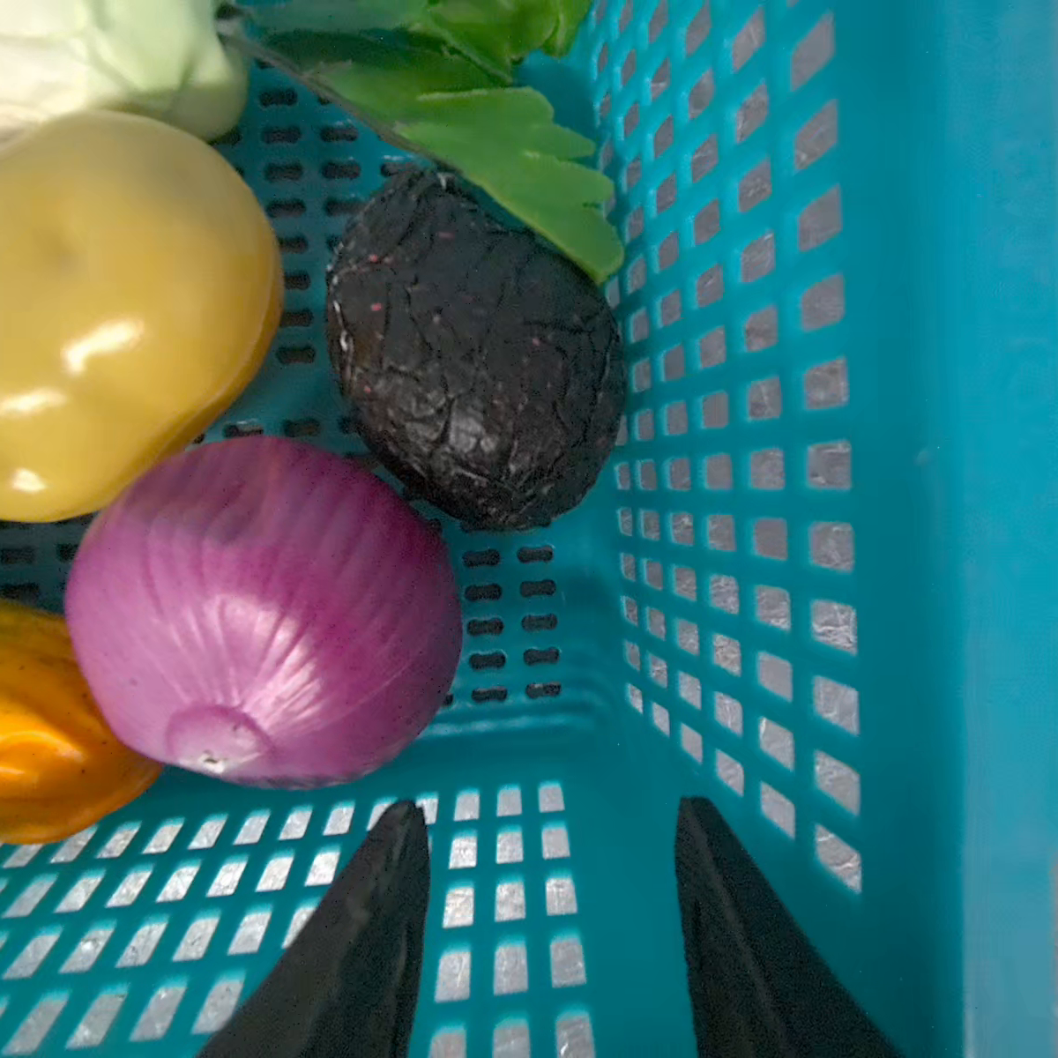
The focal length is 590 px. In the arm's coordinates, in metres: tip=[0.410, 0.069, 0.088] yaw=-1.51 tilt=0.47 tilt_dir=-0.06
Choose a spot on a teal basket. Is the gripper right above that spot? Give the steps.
Teal basket: pixel (782, 633)
Going straight down, the gripper lands at: (532, 694)
Gap right in the image ≈ 0.040 m
Gap up in the image ≈ 0.031 m
Image right, in the arm's axes = (cos(yaw), sin(yaw)) = (cos(-1.51), sin(-1.51)) = (0.061, -0.998)
Image up, in the arm's axes = (-sin(yaw), cos(yaw)) = (0.998, 0.061)
Move = gap right × image right + gap up × image up = 0.040 × (0.061, -0.998) + 0.031 × (0.998, 0.061) = (0.033, -0.038) m
Target = tip + move = (0.410, 0.069) + (0.033, -0.038) = (0.443, 0.031) m
Distance to move = √(0.033² + (-0.038)²) = 0.050 m
Lined up (within 0.02 m)? 0.050 ≥ 0.02, so no
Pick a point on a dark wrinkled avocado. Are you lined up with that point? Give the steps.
Dark wrinkled avocado: pixel (471, 324)
Going straight down, the gripper lands at: (532, 694)
Gap right in the image ≈ -0.012 m
Gap up in the image ≈ 0.082 m
Image right, in the arm's axes = (cos(yaw), sin(yaw)) = (cos(-1.51), sin(-1.51)) = (0.061, -0.998)
Image up, in the arm's axes = (-sin(yaw), cos(yaw)) = (0.998, 0.061)
Move = gap right × image right + gap up × image up = -0.012 × (0.061, -0.998) + 0.082 × (0.998, 0.061) = (0.081, 0.017) m
Target = tip + move = (0.410, 0.069) + (0.081, 0.017) = (0.491, 0.086) m
Distance to move = √(0.081² + 0.017²) = 0.083 m
Lined up (within 0.02 m)? 0.083 ≥ 0.02, so no
